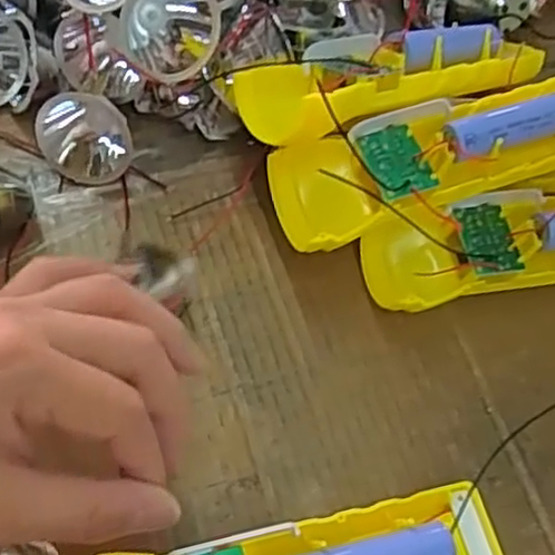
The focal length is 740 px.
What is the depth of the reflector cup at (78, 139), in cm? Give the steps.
Edges: (35, 139), (132, 139)
Physical size ≈ 4.4 cm
Size in pixels = 132 − 35 = 97 px
Distance = focal length × physical size / size in pixels = 740 × 4.4 / 97 = 33.6 cm
